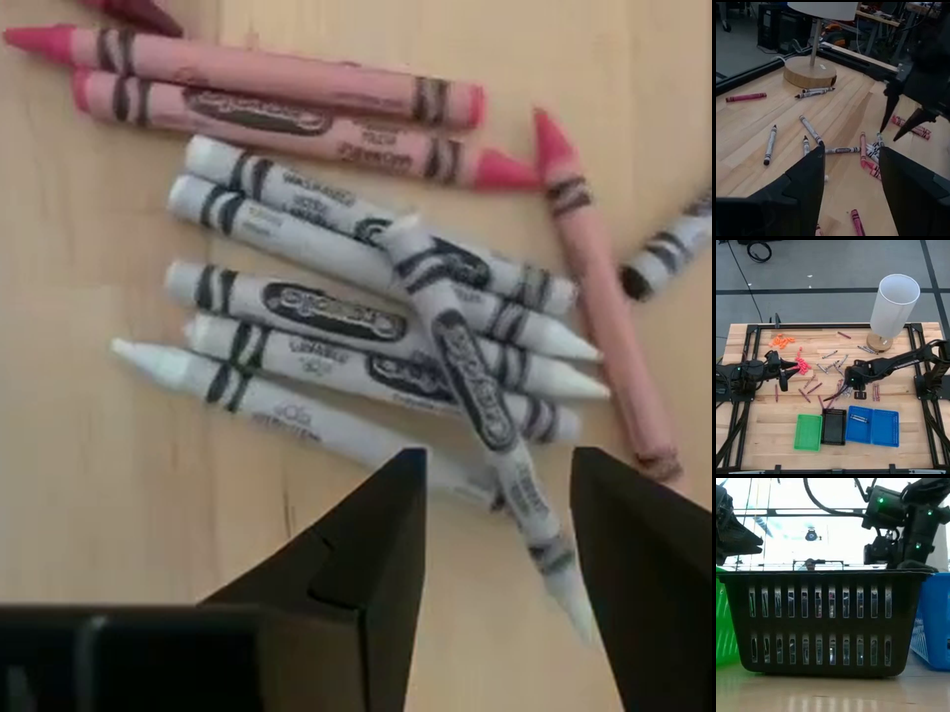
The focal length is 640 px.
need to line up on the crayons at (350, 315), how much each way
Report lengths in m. left: 0.030; up: 0.018
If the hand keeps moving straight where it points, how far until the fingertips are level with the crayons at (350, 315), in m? 0.029
